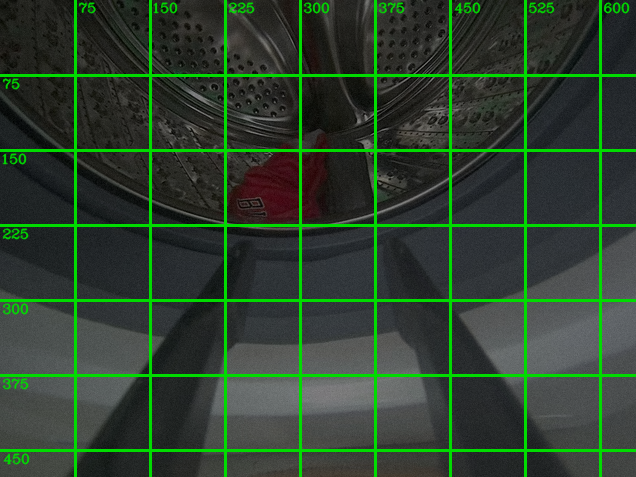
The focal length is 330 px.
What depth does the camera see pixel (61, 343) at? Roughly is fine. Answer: around 20 cm
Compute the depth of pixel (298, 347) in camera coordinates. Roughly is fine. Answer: around 21 cm
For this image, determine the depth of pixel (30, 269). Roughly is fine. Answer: around 14 cm
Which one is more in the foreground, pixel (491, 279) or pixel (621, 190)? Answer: pixel (621, 190)
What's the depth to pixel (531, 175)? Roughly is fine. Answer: around 18 cm
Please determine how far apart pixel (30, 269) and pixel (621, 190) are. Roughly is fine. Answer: around 25 cm
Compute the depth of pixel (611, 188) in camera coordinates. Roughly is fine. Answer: around 13 cm
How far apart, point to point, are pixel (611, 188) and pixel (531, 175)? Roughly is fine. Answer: around 5 cm
